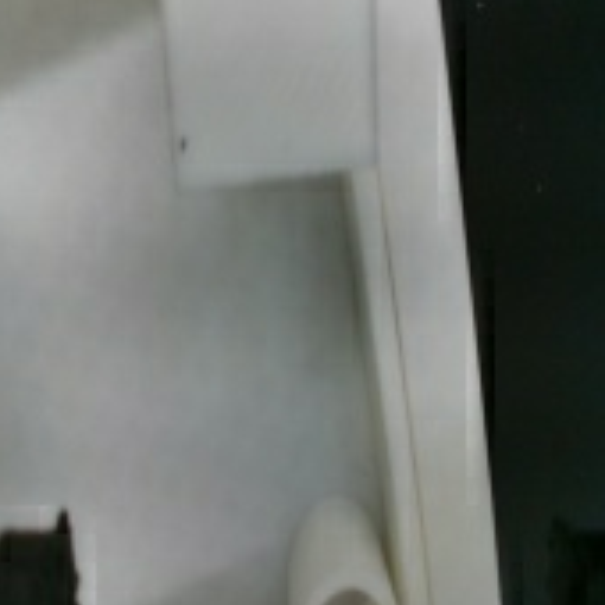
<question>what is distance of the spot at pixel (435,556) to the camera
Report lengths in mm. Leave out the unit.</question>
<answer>170</answer>
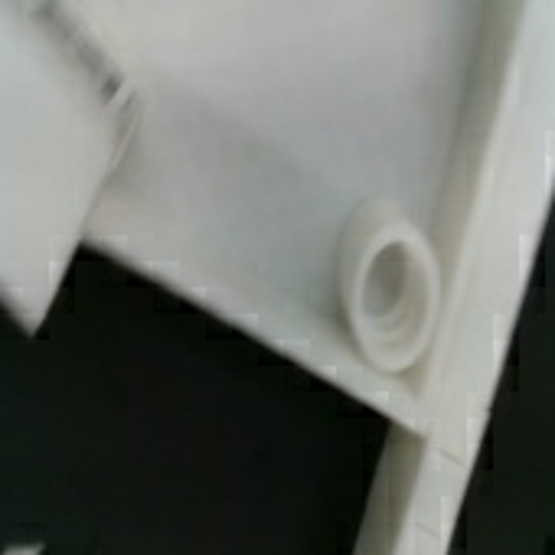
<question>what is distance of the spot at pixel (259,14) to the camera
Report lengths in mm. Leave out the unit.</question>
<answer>192</answer>
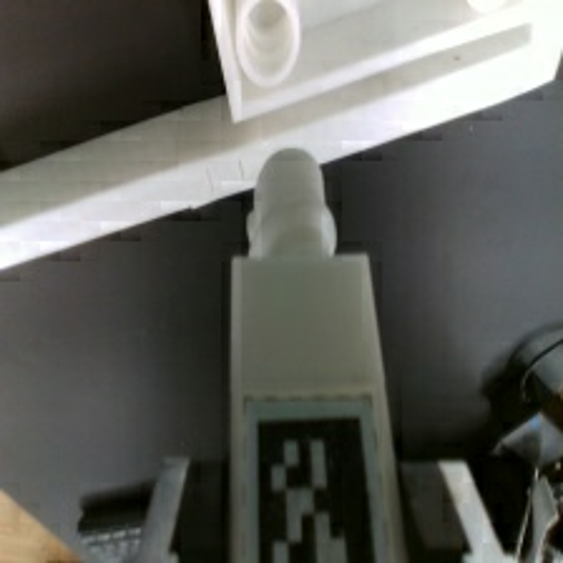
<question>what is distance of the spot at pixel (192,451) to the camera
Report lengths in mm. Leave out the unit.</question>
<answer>485</answer>
